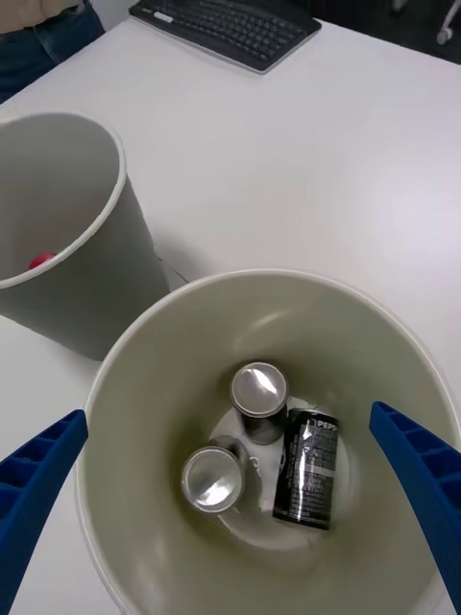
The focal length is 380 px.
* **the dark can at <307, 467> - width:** 50 mm
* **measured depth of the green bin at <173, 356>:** 289 mm
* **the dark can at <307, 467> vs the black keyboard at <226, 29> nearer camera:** the dark can
